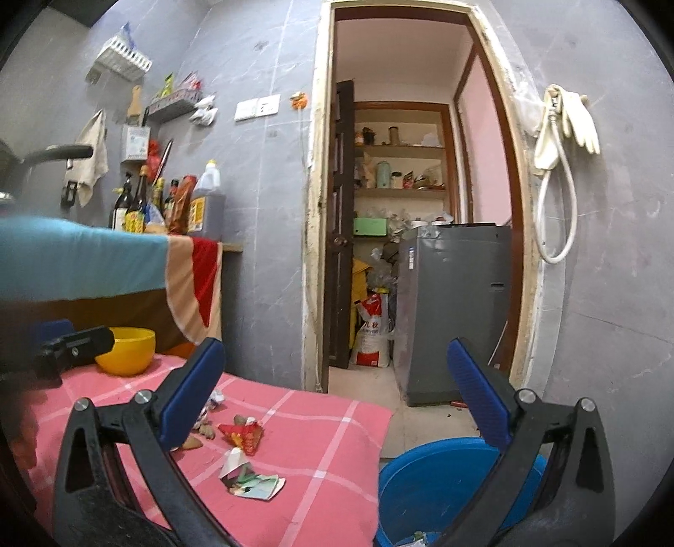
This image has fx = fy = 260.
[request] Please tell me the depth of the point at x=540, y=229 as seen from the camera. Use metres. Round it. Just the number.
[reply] 0.51
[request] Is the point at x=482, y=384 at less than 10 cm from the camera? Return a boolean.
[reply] true
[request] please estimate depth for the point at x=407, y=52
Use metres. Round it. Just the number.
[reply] 1.41
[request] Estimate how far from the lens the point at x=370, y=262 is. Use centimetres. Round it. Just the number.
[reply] 173
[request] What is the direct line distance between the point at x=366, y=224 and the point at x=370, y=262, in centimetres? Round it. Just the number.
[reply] 29
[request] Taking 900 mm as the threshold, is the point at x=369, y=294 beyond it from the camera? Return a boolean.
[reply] true
